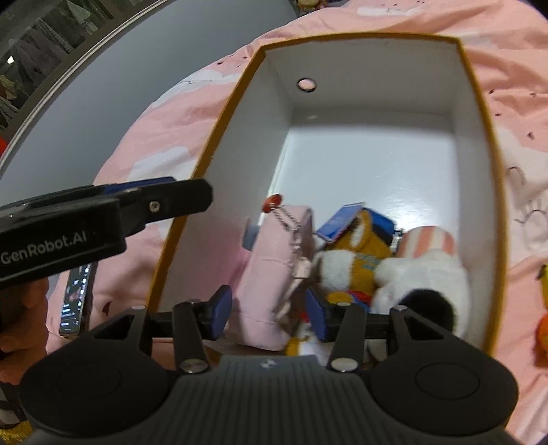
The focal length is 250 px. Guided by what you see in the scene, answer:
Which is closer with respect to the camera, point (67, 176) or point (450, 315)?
point (450, 315)

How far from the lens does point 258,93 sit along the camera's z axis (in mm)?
246

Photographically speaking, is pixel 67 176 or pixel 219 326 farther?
pixel 67 176

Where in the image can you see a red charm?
[272, 202]

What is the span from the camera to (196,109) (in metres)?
0.330

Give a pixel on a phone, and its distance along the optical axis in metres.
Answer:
(75, 297), 0.219 metres

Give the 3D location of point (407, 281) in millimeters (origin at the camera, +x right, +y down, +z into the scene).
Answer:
(83, 30, 139)

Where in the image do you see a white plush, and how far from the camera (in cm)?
(420,277), 13.7 cm

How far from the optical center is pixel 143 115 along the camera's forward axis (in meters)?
0.384

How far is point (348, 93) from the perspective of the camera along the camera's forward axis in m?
0.270

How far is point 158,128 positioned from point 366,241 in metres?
0.316

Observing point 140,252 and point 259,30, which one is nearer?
point 140,252

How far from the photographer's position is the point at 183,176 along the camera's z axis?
0.270m

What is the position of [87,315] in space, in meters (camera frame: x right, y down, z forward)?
(-0.187, 0.085, 0.206)

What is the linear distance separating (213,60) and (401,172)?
57.47 inches

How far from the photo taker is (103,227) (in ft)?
0.240

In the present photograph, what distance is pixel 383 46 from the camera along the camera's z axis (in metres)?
0.189

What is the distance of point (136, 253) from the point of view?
9.07 inches

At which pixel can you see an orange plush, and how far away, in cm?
(362, 259), 16.6 cm

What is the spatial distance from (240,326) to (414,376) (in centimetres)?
11.7

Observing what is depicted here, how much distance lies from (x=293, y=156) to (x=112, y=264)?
240mm

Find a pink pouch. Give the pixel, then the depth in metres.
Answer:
[274, 267], 0.157 metres
